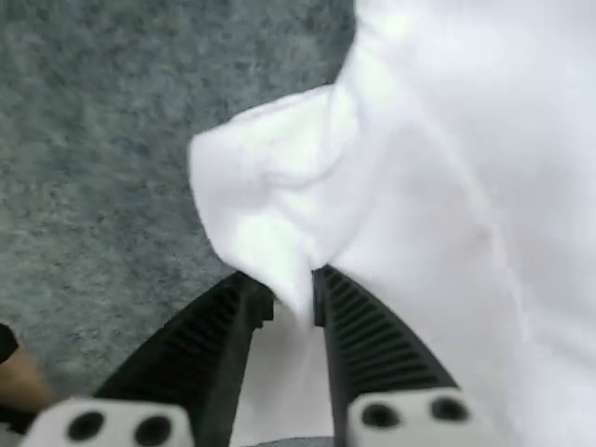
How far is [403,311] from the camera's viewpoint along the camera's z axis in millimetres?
123

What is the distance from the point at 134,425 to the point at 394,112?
0.082 meters

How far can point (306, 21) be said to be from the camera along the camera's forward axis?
0.091 meters

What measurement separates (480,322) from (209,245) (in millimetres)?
81

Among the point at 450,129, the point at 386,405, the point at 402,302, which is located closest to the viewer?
the point at 386,405

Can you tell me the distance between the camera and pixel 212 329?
0.102m

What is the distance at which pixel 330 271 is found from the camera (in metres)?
0.118

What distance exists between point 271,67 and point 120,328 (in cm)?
9.5

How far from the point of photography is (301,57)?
9.4cm

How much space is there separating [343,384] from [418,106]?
0.205 ft

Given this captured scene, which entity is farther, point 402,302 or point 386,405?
point 402,302

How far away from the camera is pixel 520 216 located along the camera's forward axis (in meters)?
0.107

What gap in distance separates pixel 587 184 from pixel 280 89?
0.243 ft

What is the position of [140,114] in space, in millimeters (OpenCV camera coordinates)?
(-37, -25, 103)

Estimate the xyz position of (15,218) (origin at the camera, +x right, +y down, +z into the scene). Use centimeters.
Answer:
(-7.8, 0.0, 11.9)

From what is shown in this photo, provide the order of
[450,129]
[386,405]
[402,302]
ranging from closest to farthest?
[386,405] → [450,129] → [402,302]

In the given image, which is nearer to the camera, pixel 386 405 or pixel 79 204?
pixel 386 405

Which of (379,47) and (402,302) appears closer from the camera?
(379,47)

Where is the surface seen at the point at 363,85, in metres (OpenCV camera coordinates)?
(0.016, -0.030, 0.095)

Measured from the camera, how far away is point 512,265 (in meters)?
0.114

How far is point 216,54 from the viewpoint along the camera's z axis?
96 mm

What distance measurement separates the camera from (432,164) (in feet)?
0.338

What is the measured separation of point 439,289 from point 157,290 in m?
0.083
